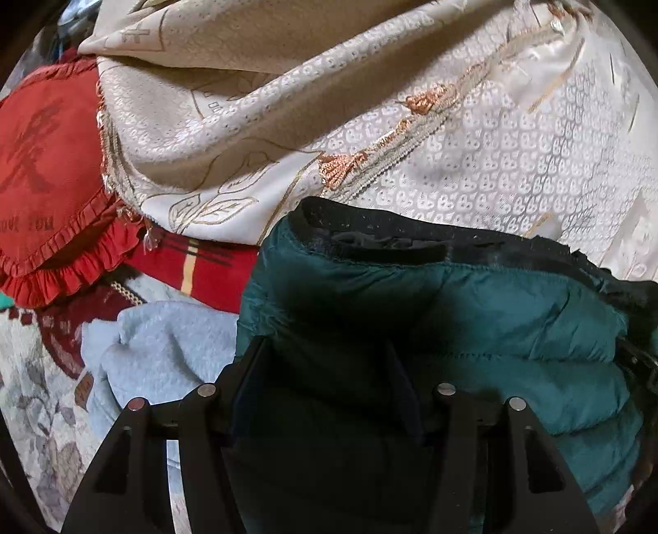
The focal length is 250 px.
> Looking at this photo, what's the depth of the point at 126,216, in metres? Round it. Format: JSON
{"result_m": 0.19}
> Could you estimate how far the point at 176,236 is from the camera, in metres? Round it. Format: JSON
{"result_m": 0.23}
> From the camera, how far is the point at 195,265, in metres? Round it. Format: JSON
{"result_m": 0.23}
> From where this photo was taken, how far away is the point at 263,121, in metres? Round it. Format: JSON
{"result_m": 0.15}
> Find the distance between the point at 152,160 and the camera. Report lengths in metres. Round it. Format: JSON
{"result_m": 0.15}
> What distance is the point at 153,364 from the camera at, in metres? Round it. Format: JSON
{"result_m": 0.15}
